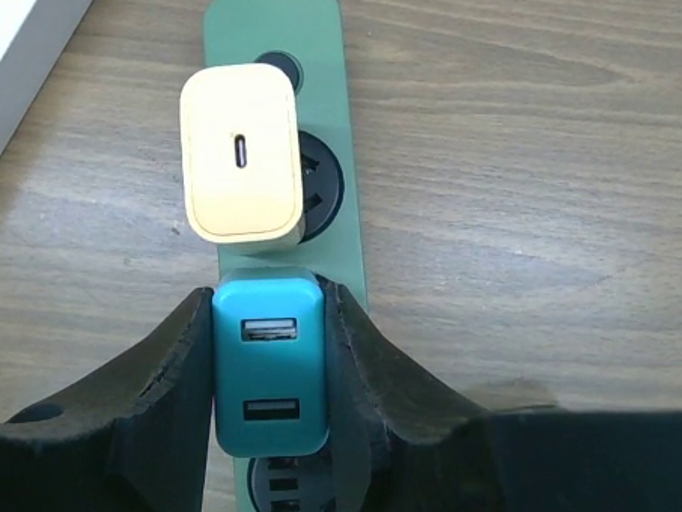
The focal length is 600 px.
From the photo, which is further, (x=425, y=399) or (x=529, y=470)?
(x=425, y=399)

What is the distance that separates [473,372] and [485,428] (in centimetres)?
17.2

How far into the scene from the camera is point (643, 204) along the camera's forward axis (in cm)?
20.2

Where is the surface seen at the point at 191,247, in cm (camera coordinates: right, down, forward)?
(-5.1, -0.3, 20.1)

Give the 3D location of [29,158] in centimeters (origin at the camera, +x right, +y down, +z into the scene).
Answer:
(-11.1, -3.4, 20.1)

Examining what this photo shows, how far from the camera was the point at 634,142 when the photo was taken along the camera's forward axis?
202 millimetres

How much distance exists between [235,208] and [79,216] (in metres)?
0.103

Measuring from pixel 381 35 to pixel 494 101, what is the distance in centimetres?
4.4

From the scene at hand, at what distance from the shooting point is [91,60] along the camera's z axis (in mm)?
201

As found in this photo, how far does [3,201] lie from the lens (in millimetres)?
201

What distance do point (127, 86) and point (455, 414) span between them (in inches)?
6.78

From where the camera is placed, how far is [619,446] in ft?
0.116

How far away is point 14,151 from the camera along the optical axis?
20.1cm

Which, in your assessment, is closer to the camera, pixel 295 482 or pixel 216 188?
pixel 295 482

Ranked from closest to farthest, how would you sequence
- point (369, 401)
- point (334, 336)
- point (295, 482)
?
point (295, 482) < point (369, 401) < point (334, 336)

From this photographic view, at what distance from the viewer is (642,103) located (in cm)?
20.2

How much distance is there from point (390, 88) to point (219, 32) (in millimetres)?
61

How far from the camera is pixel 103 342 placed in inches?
7.93

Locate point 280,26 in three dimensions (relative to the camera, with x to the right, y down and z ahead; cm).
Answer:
(-1.8, -6.8, 17.3)

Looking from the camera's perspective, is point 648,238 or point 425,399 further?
point 648,238

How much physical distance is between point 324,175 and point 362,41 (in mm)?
60

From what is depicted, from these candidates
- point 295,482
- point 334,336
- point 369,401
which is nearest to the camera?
point 295,482

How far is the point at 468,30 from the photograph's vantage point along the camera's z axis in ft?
0.662
